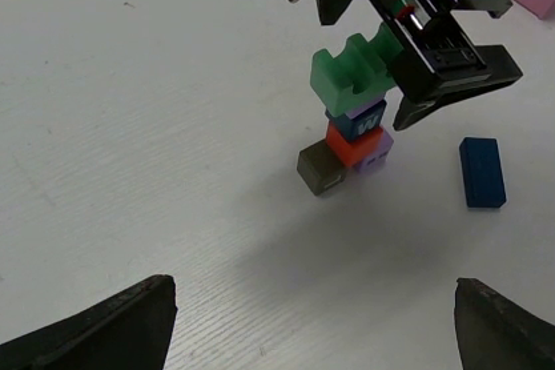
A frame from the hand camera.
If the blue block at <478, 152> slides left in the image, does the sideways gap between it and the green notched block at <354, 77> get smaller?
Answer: yes
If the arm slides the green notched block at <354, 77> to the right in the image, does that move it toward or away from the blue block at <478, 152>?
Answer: toward
